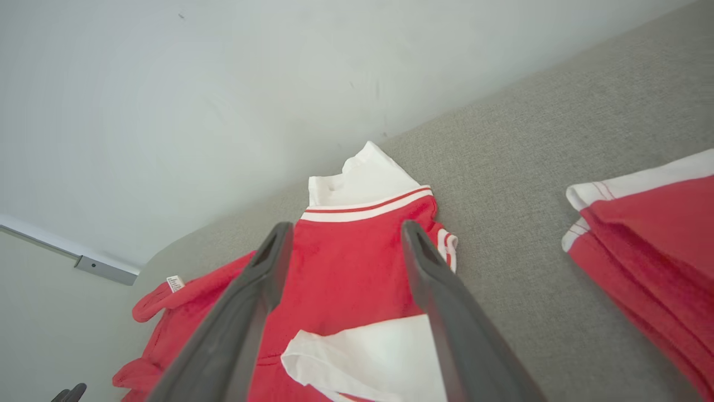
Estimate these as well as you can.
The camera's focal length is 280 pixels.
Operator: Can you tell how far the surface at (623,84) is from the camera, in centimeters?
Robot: 23.4
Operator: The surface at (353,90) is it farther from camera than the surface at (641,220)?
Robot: yes
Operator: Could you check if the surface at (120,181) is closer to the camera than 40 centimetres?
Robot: no
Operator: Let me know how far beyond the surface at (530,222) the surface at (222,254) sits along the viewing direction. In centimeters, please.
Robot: 20.7
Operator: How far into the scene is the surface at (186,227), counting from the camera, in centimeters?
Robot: 77.4
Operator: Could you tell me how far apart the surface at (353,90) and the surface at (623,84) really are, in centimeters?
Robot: 33.9
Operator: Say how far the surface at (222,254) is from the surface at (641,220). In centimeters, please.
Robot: 44.7
